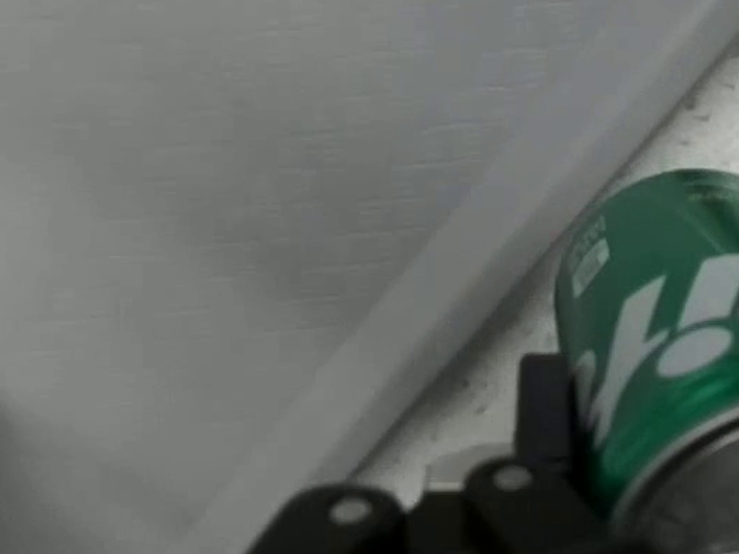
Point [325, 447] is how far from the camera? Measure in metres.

0.266 m

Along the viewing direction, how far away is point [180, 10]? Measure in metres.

0.241 m

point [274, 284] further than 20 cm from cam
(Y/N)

Y

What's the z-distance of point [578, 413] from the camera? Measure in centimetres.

15.1 cm

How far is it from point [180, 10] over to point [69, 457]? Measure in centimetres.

12.7 cm

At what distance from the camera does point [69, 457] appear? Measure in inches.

11.7 in

